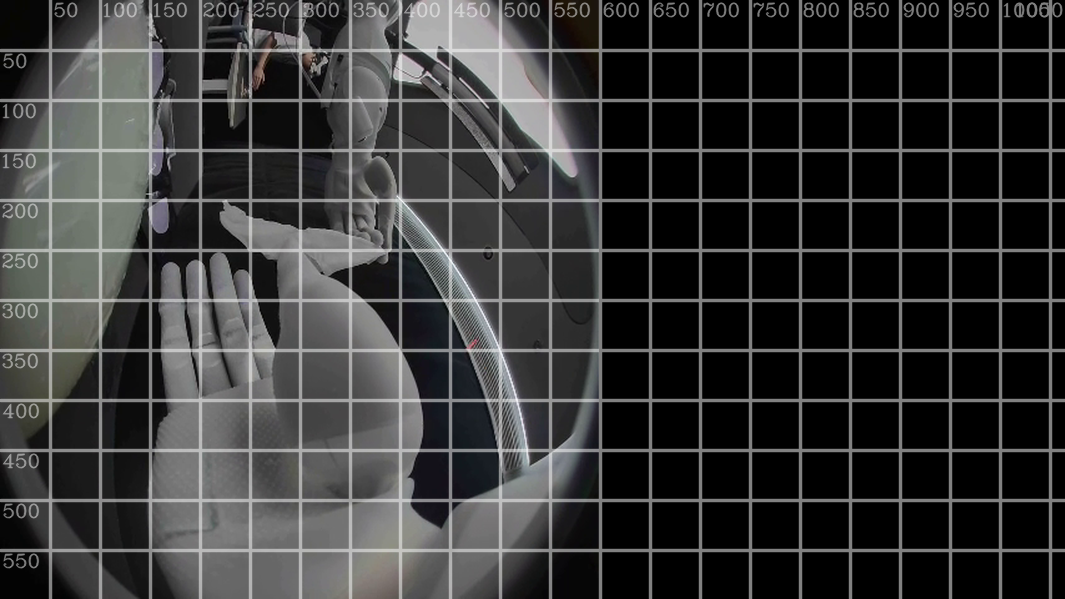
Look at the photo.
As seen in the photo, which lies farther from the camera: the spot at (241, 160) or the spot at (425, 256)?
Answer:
the spot at (241, 160)
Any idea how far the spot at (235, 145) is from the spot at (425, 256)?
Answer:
roughly 233.0 cm
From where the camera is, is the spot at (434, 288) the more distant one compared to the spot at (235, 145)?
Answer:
no
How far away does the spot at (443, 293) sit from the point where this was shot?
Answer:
roughly 100.0 cm
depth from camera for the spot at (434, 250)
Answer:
roughly 110.2 cm
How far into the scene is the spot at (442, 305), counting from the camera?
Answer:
roughly 98.8 cm
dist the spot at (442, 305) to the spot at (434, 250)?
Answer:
roughly 39.6 cm
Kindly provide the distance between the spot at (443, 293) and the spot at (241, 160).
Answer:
roughly 206.9 cm
